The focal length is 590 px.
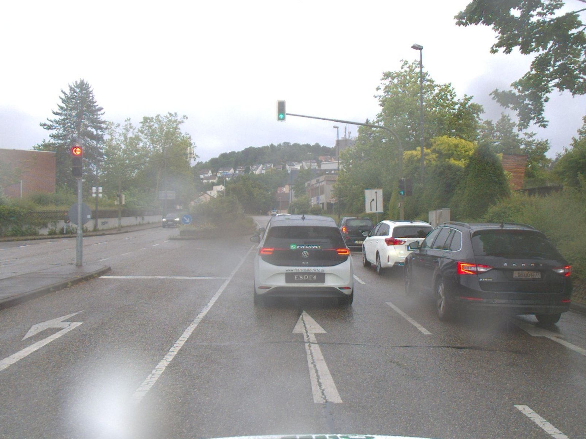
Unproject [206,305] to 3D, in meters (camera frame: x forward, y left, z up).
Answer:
(10.15, 1.48, -1.41)

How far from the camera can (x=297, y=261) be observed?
31.8 ft

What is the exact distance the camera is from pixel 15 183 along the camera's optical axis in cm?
7626

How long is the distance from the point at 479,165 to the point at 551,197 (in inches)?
188

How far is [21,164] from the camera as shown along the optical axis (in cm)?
7668

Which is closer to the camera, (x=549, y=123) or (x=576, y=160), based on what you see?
(x=549, y=123)

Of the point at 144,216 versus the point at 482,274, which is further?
the point at 144,216

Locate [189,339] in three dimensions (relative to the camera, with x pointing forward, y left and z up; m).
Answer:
(7.45, 1.30, -1.44)

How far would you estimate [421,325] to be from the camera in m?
8.52

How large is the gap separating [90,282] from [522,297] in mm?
9511

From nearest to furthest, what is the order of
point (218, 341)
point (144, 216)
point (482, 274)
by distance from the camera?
1. point (218, 341)
2. point (482, 274)
3. point (144, 216)

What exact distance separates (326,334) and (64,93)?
7962cm

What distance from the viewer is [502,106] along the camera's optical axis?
15798 millimetres

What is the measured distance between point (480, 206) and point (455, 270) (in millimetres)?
18122

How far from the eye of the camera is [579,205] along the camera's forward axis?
20871mm

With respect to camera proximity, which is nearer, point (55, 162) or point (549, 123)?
point (549, 123)

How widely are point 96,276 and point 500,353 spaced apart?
32.8 ft

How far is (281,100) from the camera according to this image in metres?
29.2

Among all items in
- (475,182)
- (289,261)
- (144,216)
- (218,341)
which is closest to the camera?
(218,341)

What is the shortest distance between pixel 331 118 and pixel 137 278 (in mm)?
16961

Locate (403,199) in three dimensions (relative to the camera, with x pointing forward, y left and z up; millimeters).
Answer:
(29363, -5480, 970)

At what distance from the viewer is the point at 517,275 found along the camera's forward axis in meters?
8.08

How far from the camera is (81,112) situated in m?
80.0
